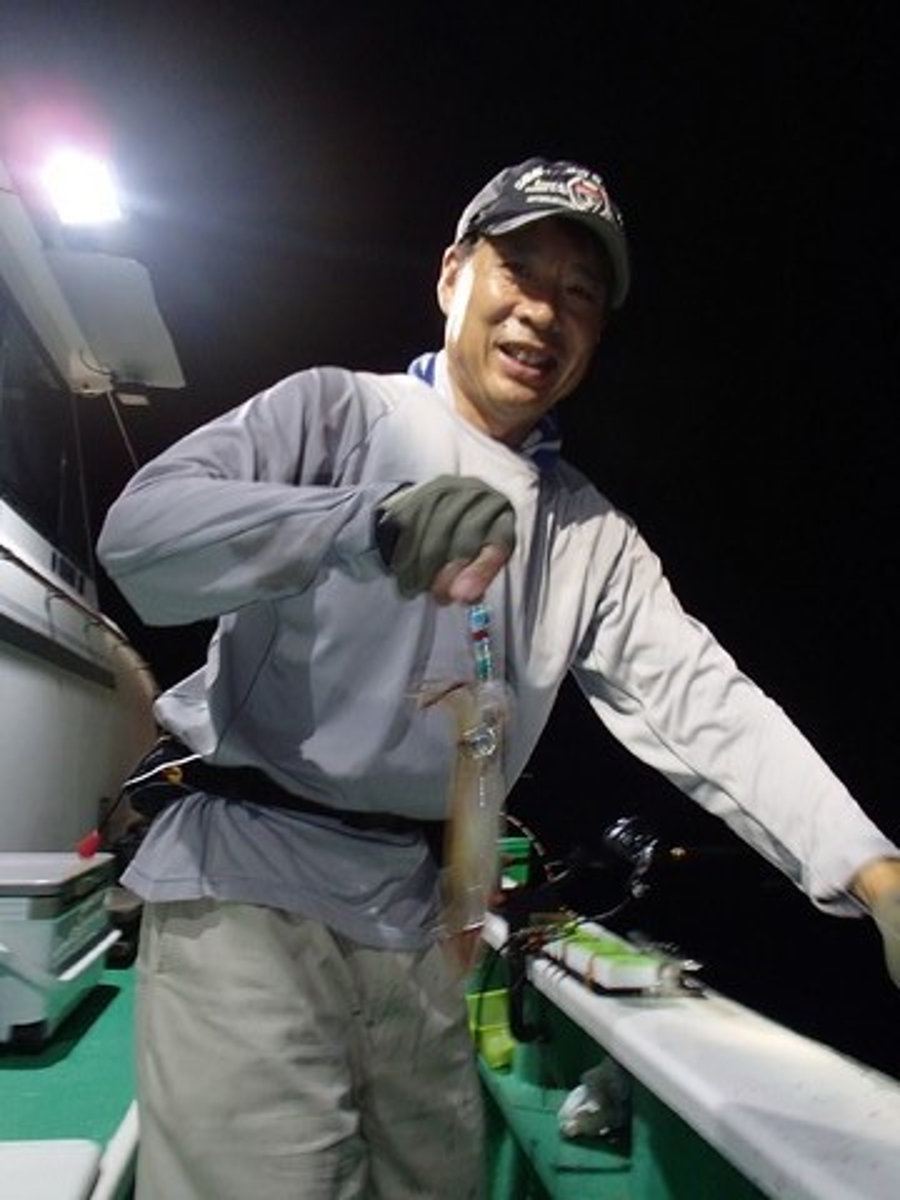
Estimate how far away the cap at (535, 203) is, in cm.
98.5
